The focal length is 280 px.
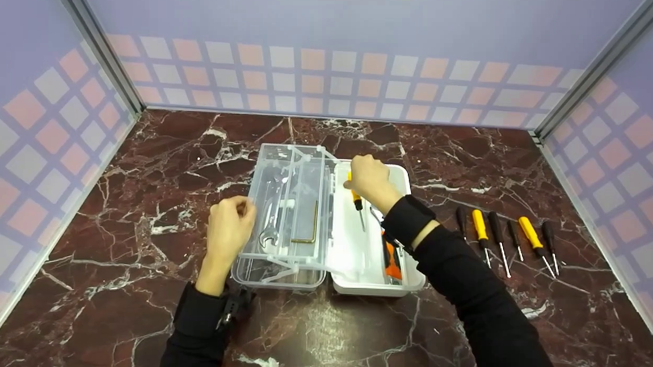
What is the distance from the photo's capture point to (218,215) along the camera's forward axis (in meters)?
0.400

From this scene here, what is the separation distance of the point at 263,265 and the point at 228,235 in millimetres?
165

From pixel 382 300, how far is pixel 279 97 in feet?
1.947

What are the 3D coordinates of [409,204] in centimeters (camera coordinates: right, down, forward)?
(12.0, 3.0, 39.7)

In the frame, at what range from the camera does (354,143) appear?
2.440 feet

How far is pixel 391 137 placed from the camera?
0.764 metres

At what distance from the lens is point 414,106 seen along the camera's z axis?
2.622ft

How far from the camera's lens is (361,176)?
45.1 centimetres

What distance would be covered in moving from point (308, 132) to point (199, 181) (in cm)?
30.5

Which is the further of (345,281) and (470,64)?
(470,64)

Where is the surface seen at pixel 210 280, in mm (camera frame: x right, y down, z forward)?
(-154, 129, 368)

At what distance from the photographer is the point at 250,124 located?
763 millimetres

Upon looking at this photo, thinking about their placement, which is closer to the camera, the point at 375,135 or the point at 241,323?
the point at 241,323

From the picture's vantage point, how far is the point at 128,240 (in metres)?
0.542

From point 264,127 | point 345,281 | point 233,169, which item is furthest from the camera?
point 264,127

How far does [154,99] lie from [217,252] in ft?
2.105

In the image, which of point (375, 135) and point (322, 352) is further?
point (375, 135)

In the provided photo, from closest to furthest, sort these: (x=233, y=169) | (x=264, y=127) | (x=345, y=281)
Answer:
(x=345, y=281) < (x=233, y=169) < (x=264, y=127)

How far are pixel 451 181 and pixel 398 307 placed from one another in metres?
0.348

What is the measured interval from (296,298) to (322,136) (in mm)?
426

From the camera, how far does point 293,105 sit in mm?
809

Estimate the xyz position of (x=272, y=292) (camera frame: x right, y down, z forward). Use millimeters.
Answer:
(-98, 196, 495)

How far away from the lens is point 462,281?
13.32 inches
